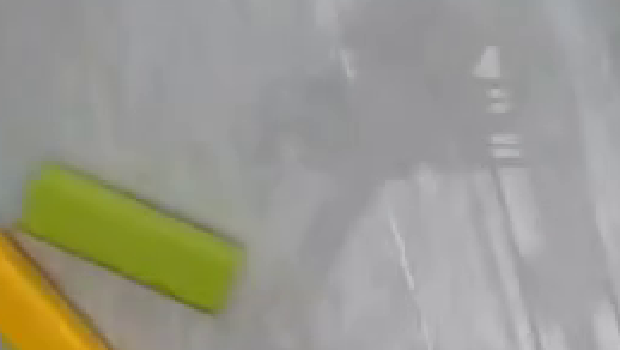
> From the image, estimate how long the lime green block at pixel column 132, row 240 really is.
A. 2 in B. 3 in
B
> Depth reading at the lime green block at pixel column 132, row 240?
A. 39 in B. 6 in C. 20 in D. 11 in
D
> To pick up the lime green block at pixel column 132, row 240, how wide is it across? A rough figure will do.
1 in.
> distance from the yellow block at pixel column 44, row 322 to the lime green block at pixel column 132, row 240? A rough figure will do.
2 in.
